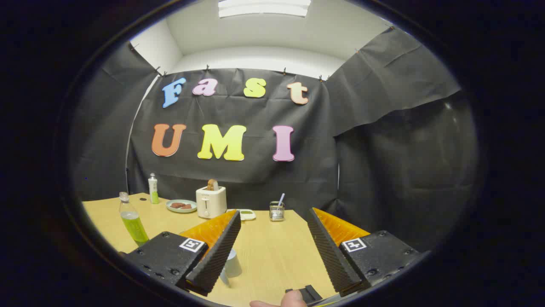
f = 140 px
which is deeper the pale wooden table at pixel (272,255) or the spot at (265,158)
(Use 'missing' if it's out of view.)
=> The spot at (265,158).
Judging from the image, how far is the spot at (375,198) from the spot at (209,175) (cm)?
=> 107.9 cm.
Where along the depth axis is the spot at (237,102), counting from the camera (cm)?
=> 100.6 cm.
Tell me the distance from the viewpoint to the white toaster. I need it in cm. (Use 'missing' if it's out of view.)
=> 56.6 cm.
